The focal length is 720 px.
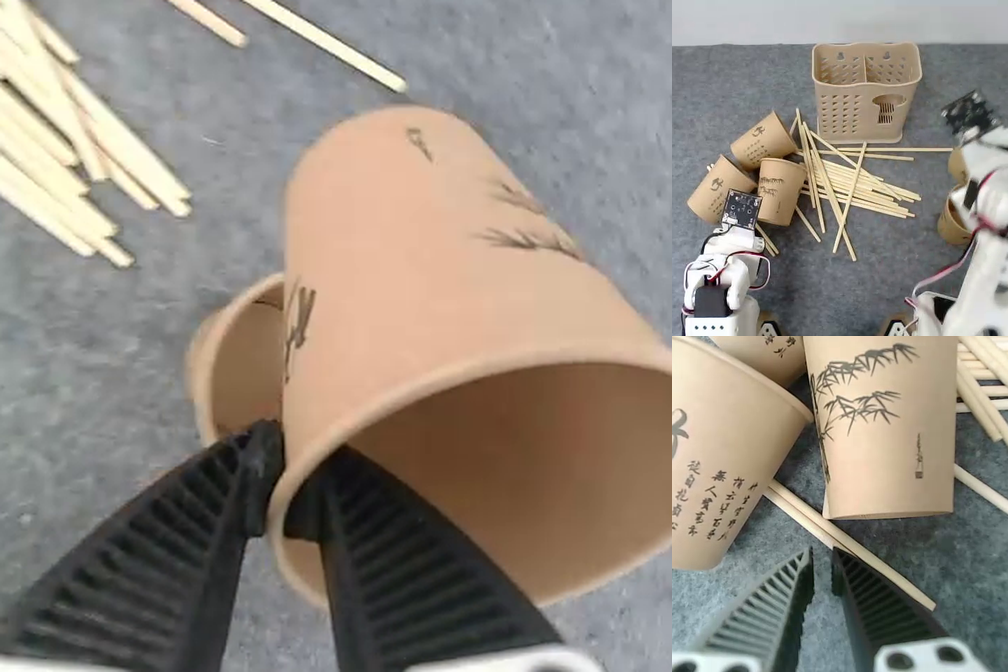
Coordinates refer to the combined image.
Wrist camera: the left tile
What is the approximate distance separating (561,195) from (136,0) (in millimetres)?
206

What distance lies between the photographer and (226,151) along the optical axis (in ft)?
0.95

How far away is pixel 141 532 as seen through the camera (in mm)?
101

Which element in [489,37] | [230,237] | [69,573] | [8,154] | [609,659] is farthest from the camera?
[609,659]

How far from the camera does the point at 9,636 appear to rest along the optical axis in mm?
81

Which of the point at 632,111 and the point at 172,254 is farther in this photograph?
the point at 632,111

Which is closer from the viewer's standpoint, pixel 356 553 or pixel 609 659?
pixel 356 553

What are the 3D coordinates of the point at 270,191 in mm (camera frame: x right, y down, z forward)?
(-27, -59, 296)

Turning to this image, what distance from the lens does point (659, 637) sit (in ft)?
1.24

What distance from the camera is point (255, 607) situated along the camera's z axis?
0.30 metres

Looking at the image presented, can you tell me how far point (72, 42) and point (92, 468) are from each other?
15.9 centimetres

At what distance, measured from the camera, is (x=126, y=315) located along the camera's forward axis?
27.9 centimetres

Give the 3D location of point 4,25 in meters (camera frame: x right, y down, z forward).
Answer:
(-0.117, -0.110, 0.257)

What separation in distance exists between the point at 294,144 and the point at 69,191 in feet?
0.30

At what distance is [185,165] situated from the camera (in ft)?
0.93

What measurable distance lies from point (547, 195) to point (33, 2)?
232mm

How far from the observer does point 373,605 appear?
0.298ft

